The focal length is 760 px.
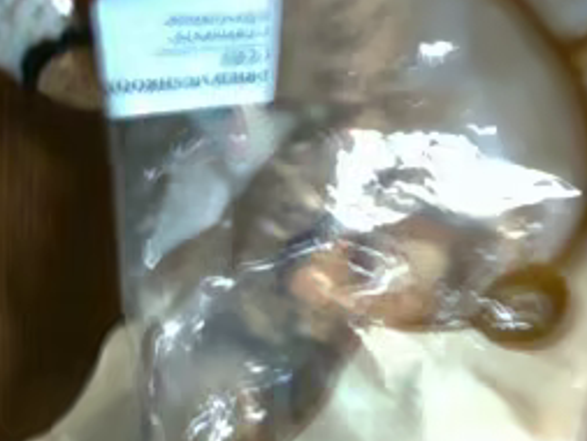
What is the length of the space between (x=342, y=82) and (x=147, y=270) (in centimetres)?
5.5

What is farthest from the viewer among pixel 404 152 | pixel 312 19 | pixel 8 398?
pixel 8 398

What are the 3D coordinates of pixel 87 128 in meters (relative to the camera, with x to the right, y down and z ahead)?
(-0.052, -0.023, 0.188)

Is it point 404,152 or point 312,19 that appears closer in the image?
point 312,19

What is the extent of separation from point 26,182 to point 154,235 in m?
0.057

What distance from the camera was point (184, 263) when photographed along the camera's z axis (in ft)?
0.511

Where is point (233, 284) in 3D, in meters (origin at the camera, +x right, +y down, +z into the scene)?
(-0.013, 0.014, 0.161)

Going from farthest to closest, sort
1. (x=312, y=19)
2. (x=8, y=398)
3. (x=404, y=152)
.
1. (x=8, y=398)
2. (x=404, y=152)
3. (x=312, y=19)

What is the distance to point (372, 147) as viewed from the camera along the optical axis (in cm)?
15.9

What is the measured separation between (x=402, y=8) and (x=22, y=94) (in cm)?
9.5

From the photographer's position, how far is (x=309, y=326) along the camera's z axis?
17.2 centimetres

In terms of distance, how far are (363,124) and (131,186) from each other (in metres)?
0.049

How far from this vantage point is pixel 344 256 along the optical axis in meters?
0.165

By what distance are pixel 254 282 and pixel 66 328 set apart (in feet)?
0.222

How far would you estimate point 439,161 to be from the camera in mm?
167

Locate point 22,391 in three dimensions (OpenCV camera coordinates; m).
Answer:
(-0.075, 0.047, 0.205)

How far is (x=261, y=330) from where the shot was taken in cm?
16.9

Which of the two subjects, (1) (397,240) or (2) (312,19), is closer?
(2) (312,19)

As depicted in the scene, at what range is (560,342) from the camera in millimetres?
229

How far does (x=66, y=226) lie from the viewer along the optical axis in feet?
0.636

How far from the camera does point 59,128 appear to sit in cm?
18.6

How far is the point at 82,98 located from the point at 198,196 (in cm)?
3.0
